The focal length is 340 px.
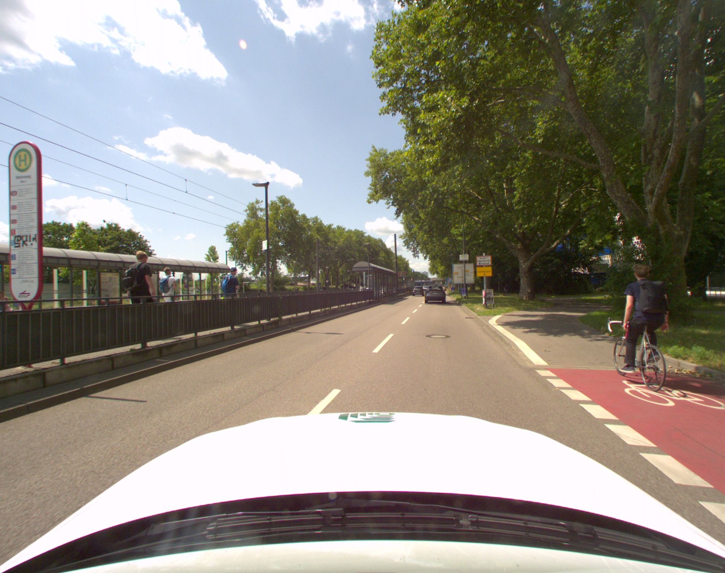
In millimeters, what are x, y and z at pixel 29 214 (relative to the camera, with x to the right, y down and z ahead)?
(-4716, -1013, 4862)

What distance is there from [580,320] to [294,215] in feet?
182

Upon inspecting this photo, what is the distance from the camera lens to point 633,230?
1085cm

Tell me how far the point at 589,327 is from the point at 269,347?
32.6 feet

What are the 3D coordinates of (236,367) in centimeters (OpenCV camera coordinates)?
(-238, 150, 651)

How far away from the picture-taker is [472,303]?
27.5m

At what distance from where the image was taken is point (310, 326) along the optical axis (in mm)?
12971

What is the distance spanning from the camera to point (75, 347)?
5.26 m

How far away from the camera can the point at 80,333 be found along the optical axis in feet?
17.6

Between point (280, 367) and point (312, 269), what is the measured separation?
72227 mm

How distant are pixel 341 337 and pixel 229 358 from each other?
3649mm

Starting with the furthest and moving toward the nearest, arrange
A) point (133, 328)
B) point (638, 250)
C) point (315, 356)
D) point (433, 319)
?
point (433, 319) → point (638, 250) → point (315, 356) → point (133, 328)

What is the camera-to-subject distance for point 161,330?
22.3ft

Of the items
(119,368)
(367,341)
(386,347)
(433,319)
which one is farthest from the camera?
(433,319)

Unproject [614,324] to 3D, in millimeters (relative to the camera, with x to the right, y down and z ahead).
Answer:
(4317, 640, 5914)

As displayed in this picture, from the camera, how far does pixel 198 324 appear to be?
7964 mm

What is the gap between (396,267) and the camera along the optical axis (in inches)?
1931

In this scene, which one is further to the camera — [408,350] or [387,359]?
[408,350]

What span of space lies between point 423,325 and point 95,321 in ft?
34.8

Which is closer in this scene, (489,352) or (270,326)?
(489,352)

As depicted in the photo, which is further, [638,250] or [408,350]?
[638,250]

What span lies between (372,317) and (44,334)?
1307cm

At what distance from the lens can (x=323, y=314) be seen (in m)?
16.1
